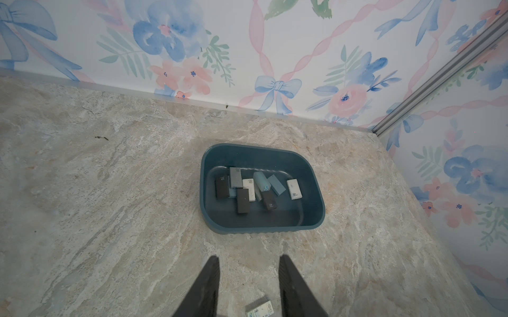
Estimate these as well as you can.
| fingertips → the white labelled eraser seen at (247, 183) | 28.8 cm |
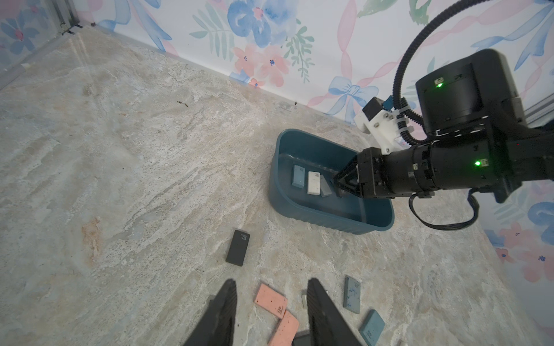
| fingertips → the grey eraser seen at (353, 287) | 29.1 cm |
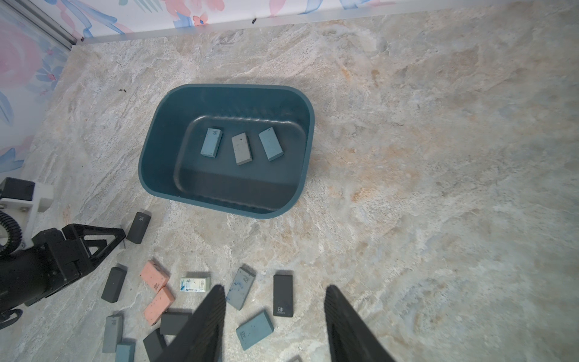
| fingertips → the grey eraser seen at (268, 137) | 24.6 cm |
